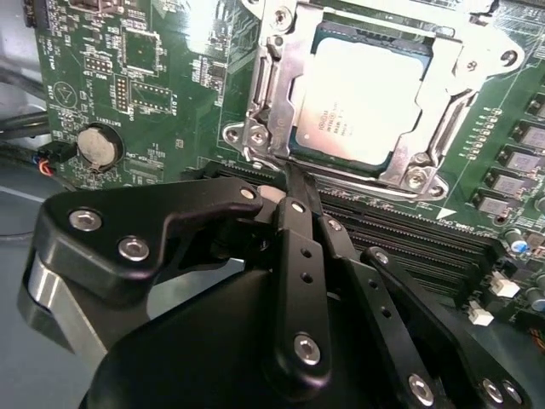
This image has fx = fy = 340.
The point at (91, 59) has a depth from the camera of 0.152 m.
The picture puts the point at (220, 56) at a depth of 0.140 m.
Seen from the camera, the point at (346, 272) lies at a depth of 0.098 m.
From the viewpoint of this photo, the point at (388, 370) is 0.067 m away.
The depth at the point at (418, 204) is 0.156 m.
